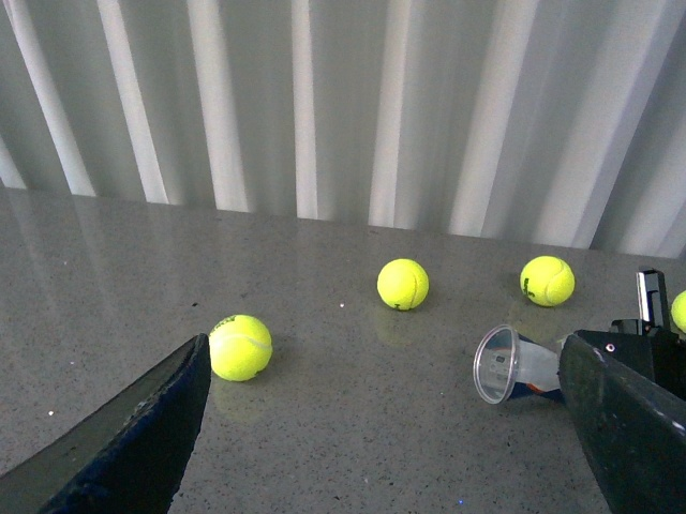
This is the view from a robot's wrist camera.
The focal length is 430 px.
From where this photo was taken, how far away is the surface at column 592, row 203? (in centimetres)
69 centimetres
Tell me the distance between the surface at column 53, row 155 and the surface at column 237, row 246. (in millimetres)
437 millimetres
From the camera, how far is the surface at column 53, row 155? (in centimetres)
81 centimetres
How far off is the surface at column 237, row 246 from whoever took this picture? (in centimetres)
69 centimetres
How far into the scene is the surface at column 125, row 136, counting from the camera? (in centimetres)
76 centimetres
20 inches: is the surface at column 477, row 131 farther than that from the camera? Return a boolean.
true
